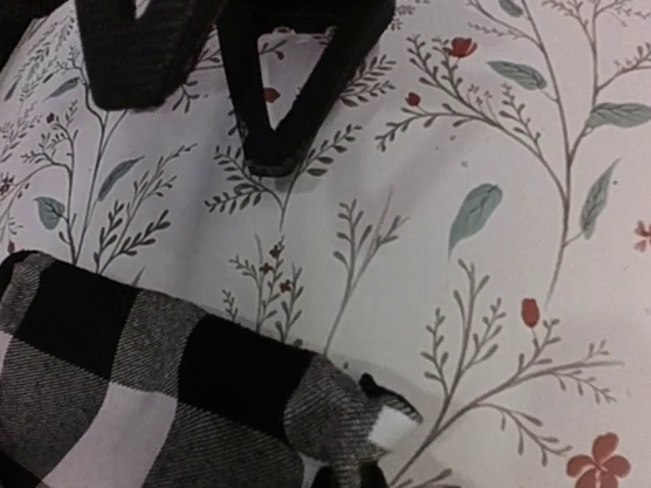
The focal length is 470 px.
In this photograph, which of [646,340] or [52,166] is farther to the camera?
[52,166]

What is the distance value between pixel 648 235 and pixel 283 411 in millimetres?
117

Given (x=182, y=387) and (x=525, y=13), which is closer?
(x=182, y=387)

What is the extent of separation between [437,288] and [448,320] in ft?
0.033

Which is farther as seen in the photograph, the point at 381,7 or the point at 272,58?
the point at 272,58

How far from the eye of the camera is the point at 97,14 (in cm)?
7.0

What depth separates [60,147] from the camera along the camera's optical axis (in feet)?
0.729

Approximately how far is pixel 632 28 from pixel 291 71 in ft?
0.476

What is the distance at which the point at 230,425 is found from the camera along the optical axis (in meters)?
0.118

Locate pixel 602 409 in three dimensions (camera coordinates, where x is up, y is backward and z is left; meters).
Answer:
(-0.044, -0.104, -0.073)

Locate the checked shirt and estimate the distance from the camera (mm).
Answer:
(118, 432), 125 mm

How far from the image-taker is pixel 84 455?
125 millimetres

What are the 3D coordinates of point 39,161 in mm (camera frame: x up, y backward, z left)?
(46, -225, 160)

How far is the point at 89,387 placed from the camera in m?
0.133

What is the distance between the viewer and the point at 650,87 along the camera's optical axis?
0.443ft

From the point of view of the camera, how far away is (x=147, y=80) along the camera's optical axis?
0.069 metres

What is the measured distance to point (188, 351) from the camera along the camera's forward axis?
129mm
